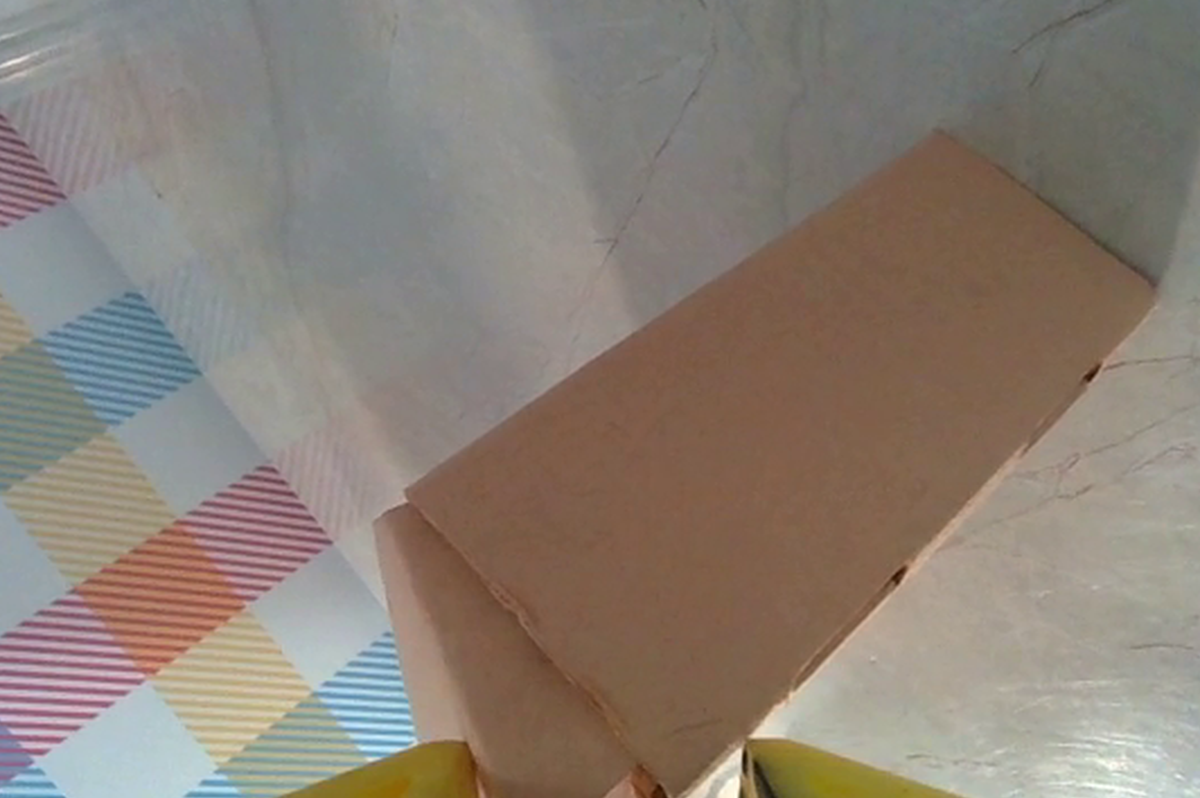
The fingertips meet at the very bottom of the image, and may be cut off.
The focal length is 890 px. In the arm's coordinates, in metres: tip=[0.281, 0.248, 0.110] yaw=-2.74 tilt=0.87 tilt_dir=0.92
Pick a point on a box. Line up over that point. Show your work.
Box: at (788, 472)
Going straight down, the gripper lands at: (610, 783)
Error right in the picture ≈ -0.006 m (as if seen from straight overhead; perspective puts the point's pixel right of the landing spot)
Error up in the picture ≈ 0.017 m
Picture right, in the arm's axes = (cos(yaw), sin(yaw)) = (cos(-2.74), sin(-2.74)) = (-0.920, -0.391)
Picture up, in the arm's axes = (-sin(yaw), cos(yaw)) = (0.391, -0.920)
Move = error right * picture right + error up * picture up = -0.006 * (-0.920, -0.391) + 0.017 * (0.391, -0.920) = (0.012, -0.013) m
Target = tip + move = (0.281, 0.248) + (0.012, -0.013) = (0.293, 0.235) m
Distance to move = sqrt(0.012^2 + (-0.013)^2) = 0.018 m
Lined up before moving (within 0.02 m)? 0.018 < 0.02, so yes
